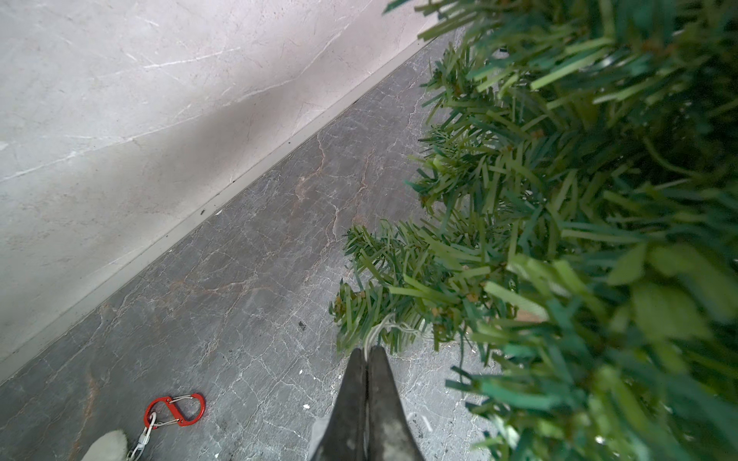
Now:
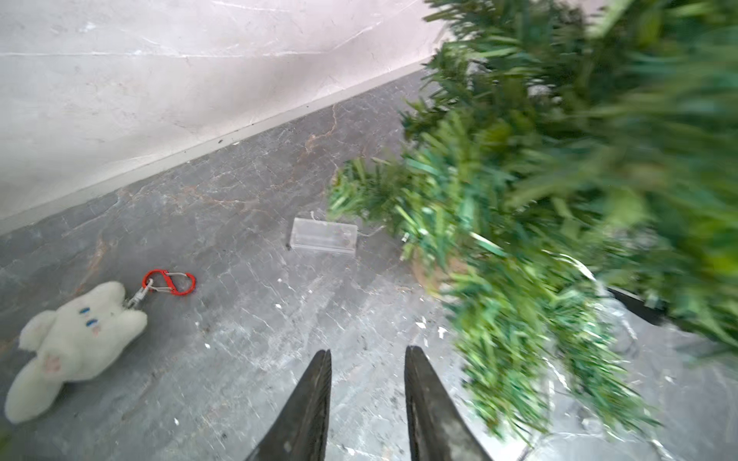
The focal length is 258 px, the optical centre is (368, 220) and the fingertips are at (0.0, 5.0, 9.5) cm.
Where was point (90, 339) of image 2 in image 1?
out of view
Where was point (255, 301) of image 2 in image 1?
[278, 408]
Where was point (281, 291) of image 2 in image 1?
[306, 385]
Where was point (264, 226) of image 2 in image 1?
[269, 307]
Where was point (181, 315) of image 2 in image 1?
[196, 450]
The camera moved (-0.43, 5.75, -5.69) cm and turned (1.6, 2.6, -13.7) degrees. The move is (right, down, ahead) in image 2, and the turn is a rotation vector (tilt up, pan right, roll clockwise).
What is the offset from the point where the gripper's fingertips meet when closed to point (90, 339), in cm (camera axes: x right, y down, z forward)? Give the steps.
Same point in image 1: out of view, so can't triangulate
Estimated depth: about 21.5 cm
Right of the camera: about -23.2 cm
Down from the camera: about 9.3 cm
Offset = (right, down, depth) - fingertips = (-23.2, 9.3, 21.5) - (0.0, 5.0, 9.5) = (-23.2, 4.3, 12.0) cm
If I closed now, would that point be between the fingertips? no
